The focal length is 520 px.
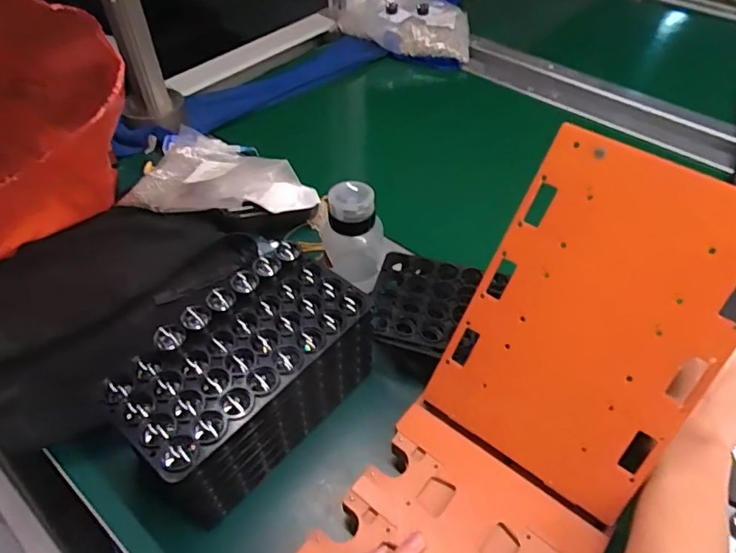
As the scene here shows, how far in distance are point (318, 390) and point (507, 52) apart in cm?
75.5

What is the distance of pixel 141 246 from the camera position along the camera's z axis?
54.7 centimetres

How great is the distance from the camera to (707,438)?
37.4 centimetres

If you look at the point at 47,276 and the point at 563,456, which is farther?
the point at 47,276

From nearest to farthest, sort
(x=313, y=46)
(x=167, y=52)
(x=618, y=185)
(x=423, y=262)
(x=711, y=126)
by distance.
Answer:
(x=618, y=185) → (x=423, y=262) → (x=711, y=126) → (x=313, y=46) → (x=167, y=52)

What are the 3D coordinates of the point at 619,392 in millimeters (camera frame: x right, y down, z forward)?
(171, 79, 350)

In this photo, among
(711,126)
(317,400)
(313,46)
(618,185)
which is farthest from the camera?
(313,46)

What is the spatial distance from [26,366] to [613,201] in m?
0.497

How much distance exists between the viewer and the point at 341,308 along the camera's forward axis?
411 millimetres

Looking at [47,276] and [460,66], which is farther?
[460,66]

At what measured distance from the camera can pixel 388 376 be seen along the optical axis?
48.8 centimetres

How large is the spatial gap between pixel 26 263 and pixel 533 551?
0.529 m

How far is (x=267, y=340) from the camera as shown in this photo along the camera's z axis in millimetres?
389

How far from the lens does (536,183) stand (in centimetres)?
37.0

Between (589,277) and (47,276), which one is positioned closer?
(589,277)

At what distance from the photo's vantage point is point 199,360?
377 millimetres

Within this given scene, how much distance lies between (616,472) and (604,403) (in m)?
0.048

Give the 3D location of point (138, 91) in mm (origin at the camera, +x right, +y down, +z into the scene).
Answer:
(-306, -246, 698)

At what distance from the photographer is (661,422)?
1.104 feet

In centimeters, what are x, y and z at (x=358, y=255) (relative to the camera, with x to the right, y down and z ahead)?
(-1.0, -2.3, 57.7)

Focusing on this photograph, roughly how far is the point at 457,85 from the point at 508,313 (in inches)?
24.01

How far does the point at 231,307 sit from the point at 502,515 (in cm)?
25.5

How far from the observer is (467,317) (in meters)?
0.398
